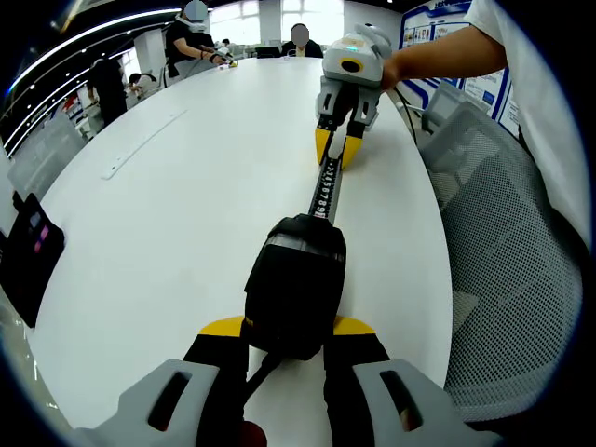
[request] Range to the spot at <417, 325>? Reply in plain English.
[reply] Close to 5.4 inches.
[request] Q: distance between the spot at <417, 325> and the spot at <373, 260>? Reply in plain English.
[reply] About 3.2 inches.
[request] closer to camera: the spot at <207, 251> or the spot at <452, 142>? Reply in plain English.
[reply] The spot at <207, 251> is in front.
